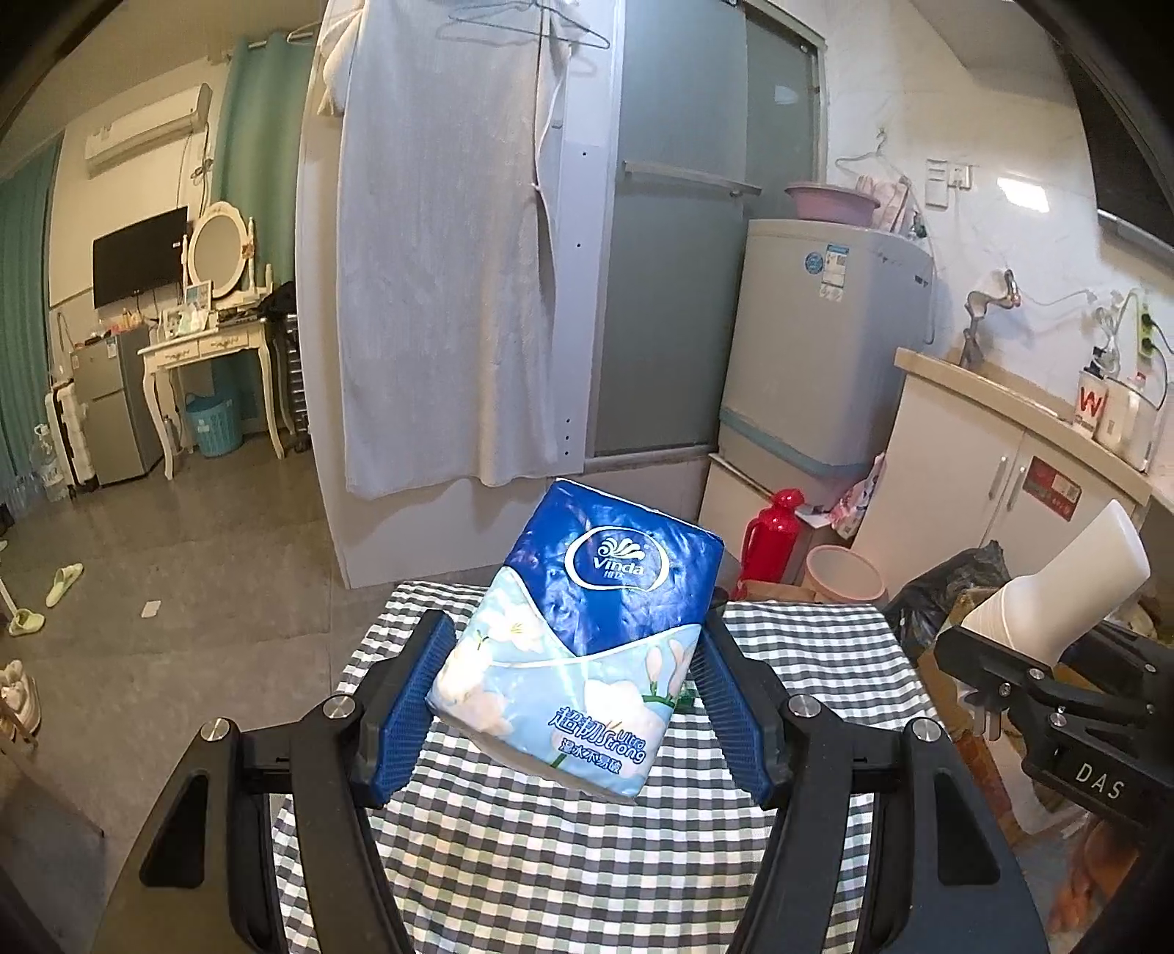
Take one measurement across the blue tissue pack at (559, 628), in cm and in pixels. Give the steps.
Actual span ≈ 5.0 cm
Edges: (483, 598), (684, 679)
Apparent span = √((684 − 483)² + (679 − 598)²) = 217 px
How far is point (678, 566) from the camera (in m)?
0.111
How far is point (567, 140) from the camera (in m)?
0.840
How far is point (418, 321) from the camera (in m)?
0.884
